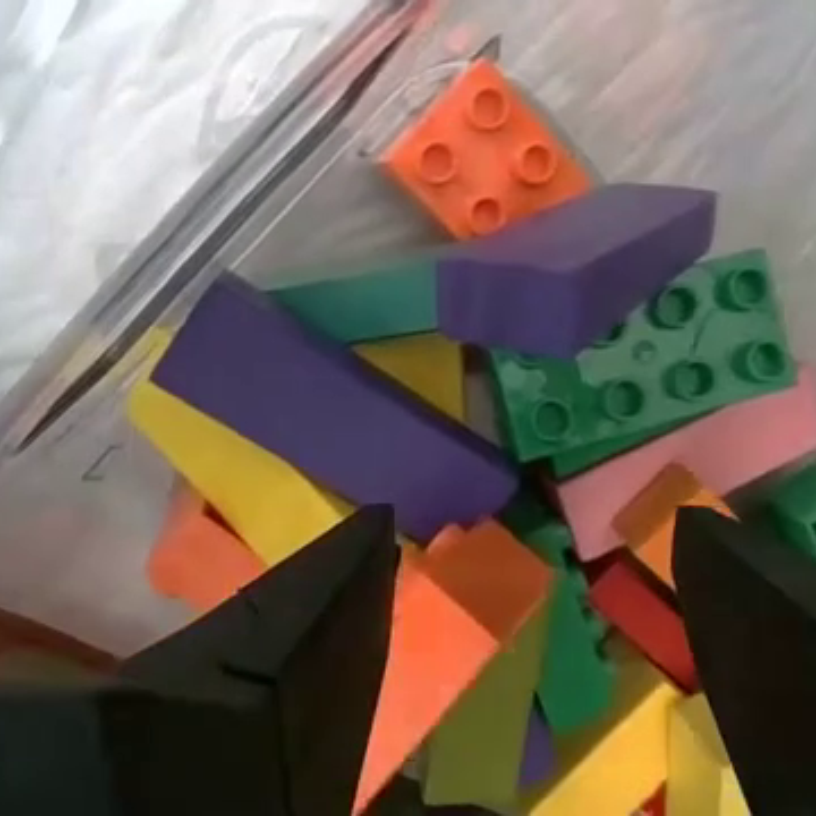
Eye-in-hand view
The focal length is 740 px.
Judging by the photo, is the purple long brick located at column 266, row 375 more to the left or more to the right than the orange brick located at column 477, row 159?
Left.
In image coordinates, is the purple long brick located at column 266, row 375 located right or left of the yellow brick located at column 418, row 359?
Left.
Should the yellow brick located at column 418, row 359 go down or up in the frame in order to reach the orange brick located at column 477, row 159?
Up.
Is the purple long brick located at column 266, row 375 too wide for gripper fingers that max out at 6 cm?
No.
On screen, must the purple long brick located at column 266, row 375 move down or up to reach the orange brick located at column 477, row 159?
Up.
